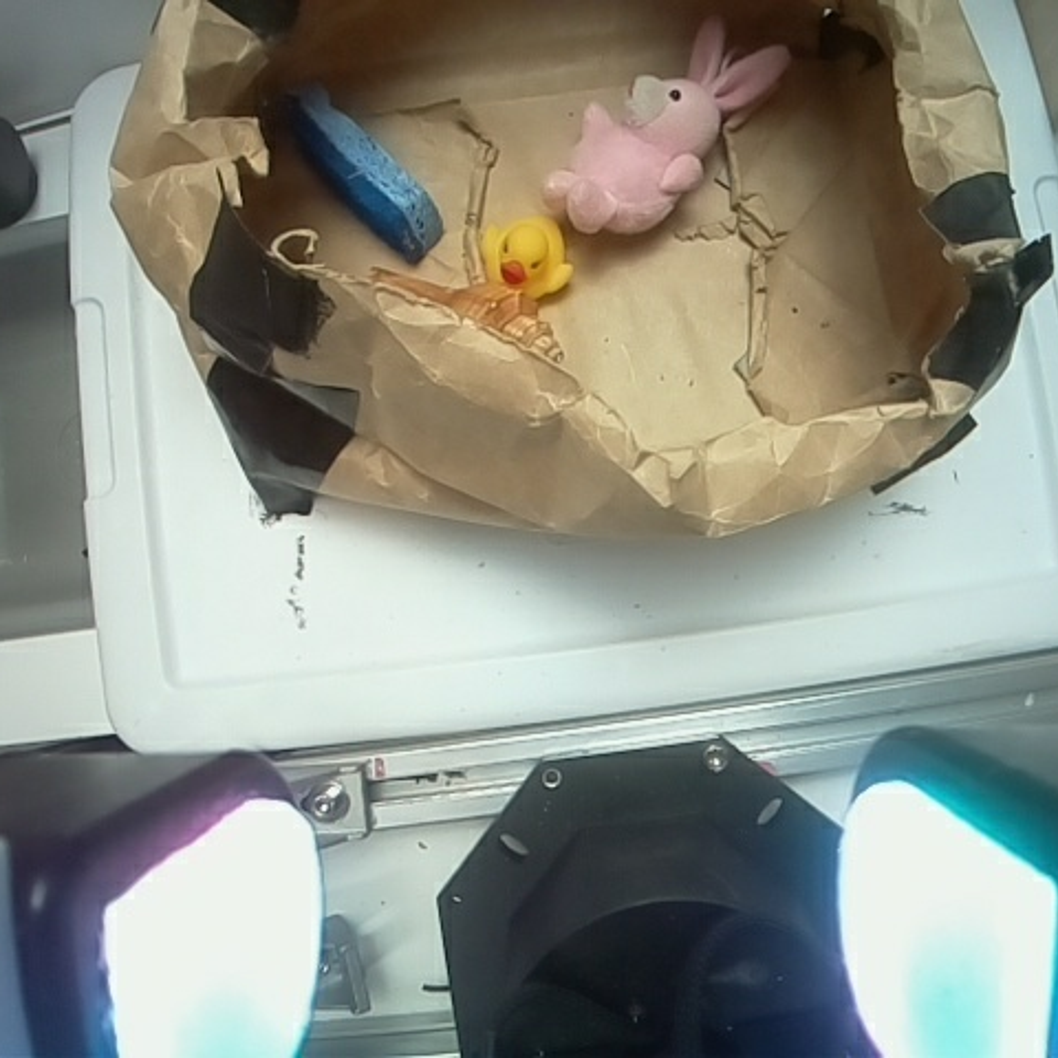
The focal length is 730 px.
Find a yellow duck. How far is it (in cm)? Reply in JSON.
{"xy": [521, 254], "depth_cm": 26.4}
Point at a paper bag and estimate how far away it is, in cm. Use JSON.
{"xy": [748, 362], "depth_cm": 28.3}
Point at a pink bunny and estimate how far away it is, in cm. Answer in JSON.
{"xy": [633, 164], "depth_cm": 26.2}
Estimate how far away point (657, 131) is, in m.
0.26
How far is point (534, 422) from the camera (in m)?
0.18
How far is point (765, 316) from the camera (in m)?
0.29
